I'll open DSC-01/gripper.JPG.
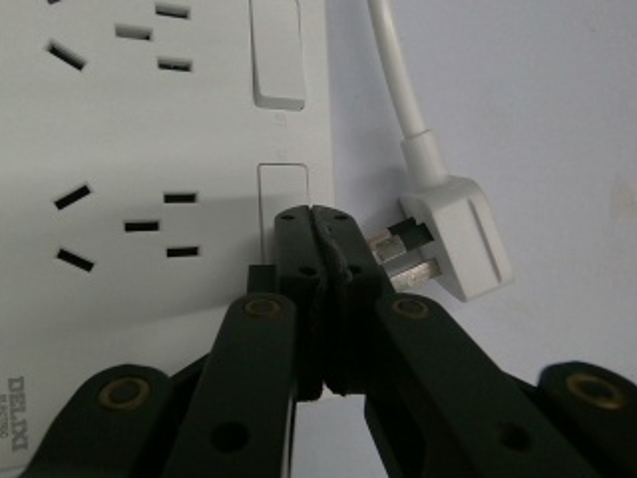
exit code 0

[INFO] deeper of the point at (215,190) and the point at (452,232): point at (452,232)
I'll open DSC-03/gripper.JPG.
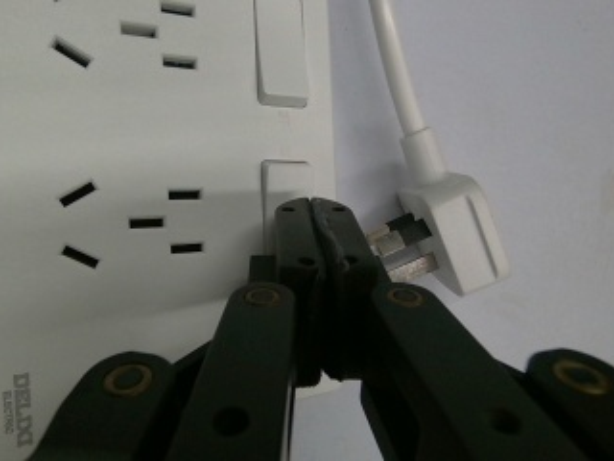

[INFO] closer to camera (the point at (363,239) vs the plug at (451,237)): point at (363,239)
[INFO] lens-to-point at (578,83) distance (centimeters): 21
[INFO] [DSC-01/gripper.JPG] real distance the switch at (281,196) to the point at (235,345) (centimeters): 6
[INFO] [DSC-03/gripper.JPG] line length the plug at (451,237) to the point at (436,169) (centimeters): 2
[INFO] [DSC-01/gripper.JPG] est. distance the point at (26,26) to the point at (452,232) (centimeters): 12
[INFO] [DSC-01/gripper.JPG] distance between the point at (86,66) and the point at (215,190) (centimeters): 4
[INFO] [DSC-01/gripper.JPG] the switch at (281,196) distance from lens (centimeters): 11
